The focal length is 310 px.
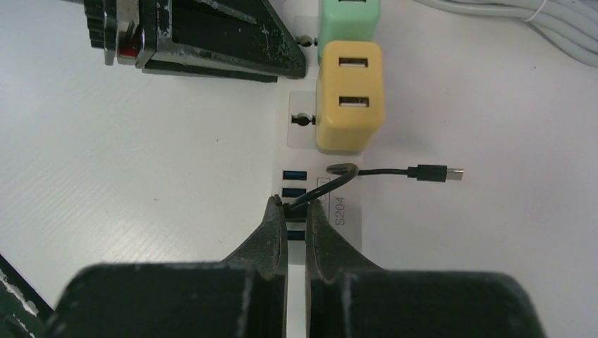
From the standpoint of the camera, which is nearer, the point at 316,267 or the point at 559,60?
the point at 316,267

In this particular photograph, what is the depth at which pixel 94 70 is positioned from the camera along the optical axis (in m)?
0.204

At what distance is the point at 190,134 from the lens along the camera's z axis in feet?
0.644

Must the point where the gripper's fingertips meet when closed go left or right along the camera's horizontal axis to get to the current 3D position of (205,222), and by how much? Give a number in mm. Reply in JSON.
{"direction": "left", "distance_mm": 57}

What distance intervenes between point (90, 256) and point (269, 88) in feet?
0.493

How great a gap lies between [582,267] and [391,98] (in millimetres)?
157

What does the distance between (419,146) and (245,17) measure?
131mm

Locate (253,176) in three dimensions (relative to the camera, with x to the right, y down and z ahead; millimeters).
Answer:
(-30, 5, 192)

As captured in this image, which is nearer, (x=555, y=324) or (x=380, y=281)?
(x=380, y=281)

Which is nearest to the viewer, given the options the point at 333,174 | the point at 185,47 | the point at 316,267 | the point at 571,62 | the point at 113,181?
the point at 316,267

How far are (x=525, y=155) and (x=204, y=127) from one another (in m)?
0.213

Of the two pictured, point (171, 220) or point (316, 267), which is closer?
point (316, 267)

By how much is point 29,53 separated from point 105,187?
0.111 meters

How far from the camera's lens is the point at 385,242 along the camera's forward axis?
185 mm

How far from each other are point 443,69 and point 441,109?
31mm

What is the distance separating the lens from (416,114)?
0.204m

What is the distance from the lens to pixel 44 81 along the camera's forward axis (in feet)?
0.659

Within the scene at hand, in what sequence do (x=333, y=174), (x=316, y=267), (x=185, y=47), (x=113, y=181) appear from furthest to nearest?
(x=113, y=181), (x=333, y=174), (x=185, y=47), (x=316, y=267)

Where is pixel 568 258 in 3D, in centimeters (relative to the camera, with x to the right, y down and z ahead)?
(16.5, 5.6, 18.6)

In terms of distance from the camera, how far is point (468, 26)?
22.0 centimetres

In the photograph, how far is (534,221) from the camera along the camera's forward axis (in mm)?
191

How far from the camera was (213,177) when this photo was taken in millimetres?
191

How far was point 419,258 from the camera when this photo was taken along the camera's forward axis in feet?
0.604

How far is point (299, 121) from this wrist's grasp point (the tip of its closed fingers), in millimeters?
51

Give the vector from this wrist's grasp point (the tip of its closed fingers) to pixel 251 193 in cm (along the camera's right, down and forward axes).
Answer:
(-3.0, -0.1, 4.0)

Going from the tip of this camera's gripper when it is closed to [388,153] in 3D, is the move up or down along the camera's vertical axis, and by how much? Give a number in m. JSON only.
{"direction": "up", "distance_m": 0.027}

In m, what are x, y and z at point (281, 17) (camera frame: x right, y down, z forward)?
(-0.014, -0.109, 0.216)
